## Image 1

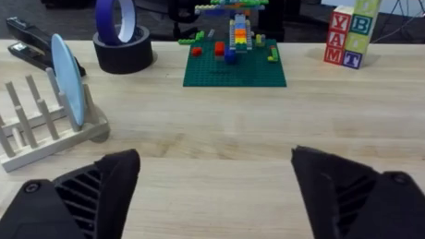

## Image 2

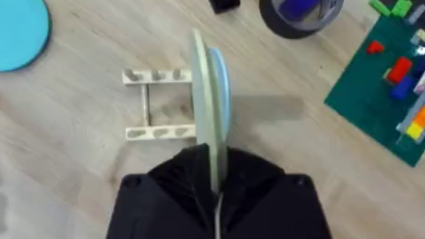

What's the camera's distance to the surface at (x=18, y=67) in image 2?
That's 399 millimetres.
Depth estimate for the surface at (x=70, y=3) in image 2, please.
The depth is 414 millimetres.
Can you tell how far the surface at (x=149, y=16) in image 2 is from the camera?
I'd say 425 millimetres.
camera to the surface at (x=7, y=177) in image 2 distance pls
The surface at (x=7, y=177) in image 2 sits about 404 millimetres away.
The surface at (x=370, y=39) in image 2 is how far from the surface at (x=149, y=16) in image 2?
Around 297 millimetres.
